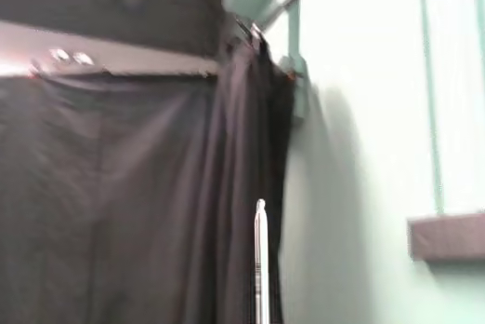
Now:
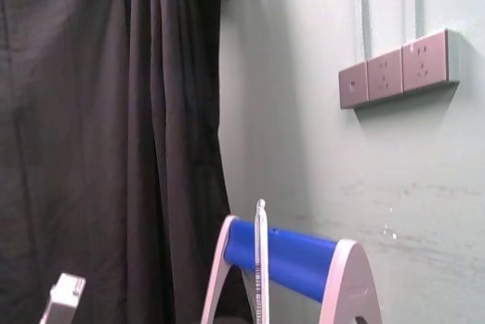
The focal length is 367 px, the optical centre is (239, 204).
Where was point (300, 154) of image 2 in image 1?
[365, 293]
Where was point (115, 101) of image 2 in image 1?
[184, 221]
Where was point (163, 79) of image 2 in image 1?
[232, 208]
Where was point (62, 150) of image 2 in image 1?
[129, 263]
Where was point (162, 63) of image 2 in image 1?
[231, 194]
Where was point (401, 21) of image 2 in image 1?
[477, 183]
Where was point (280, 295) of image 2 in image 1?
out of view
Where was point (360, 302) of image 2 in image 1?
out of view
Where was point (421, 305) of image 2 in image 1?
out of view
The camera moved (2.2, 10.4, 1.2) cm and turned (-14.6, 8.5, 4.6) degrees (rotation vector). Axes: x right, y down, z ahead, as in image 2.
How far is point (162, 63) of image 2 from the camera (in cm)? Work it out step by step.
Same point in image 1: (231, 194)
Lens distortion: small
With the camera's turn undone = (231, 194) rotated by (14.6, -8.5, -4.6) degrees = (169, 100)
Disparity in y = 100 − 63 = 37 px
Pixels from centre = 100 − 204 = -104 px
Depth = (focal length × move down − pixels from centre × move ahead) ÷ disparity = (367 × 10.4 − (-104) × 1.2) ÷ 37 = (3816.8 − (-124.8)) ÷ 37 = 3941.6 ÷ 37 = 106.5 cm
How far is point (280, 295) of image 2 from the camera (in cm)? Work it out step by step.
Same point in image 1: out of view, so can't triangulate
Depth by eye ≈ 124.3 cm
